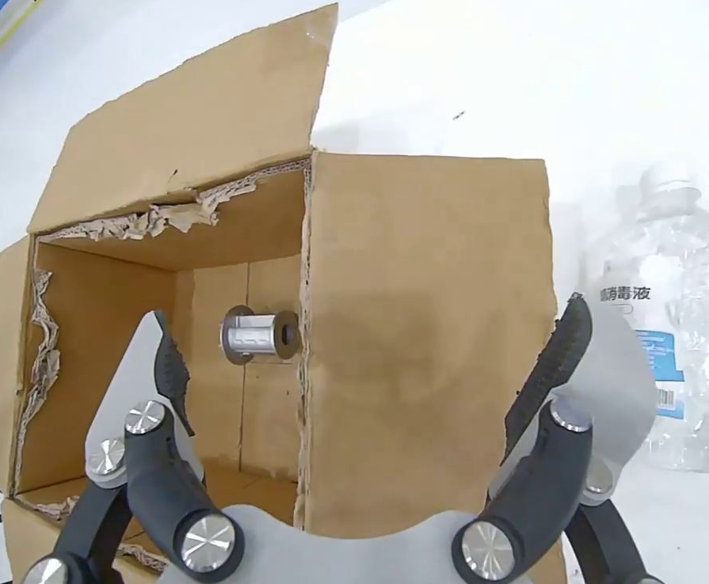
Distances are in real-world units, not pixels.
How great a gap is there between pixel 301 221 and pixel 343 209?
3.80 inches

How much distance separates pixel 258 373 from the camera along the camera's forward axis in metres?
0.393

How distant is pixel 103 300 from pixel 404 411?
338 millimetres

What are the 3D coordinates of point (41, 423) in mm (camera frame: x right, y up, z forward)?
(-272, -114, 321)

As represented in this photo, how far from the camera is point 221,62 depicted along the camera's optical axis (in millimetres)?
259

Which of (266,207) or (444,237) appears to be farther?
(266,207)

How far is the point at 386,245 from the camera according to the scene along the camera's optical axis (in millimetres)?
185

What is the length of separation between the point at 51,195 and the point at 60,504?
0.261 metres

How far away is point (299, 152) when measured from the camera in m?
0.198

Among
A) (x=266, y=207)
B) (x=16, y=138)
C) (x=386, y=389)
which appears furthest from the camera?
(x=16, y=138)

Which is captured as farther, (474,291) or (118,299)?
(118,299)

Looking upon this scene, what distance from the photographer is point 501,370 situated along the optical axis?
178 mm

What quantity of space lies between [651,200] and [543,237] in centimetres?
12.6

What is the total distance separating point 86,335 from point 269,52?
30.3cm

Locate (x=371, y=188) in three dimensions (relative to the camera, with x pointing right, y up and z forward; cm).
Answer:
(0.6, 5.1, 18.9)

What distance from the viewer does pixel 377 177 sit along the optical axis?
0.623 feet

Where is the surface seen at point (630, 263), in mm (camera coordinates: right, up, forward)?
(160, 17, 214)

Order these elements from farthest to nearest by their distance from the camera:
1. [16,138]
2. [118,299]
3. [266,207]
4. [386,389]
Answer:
[16,138] → [118,299] → [266,207] → [386,389]

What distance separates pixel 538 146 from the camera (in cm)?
29.3

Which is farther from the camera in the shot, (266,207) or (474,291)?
(266,207)

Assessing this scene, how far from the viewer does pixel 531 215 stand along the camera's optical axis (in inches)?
7.32

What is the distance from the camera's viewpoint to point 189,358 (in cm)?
43.6

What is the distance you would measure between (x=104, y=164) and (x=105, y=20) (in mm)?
2444
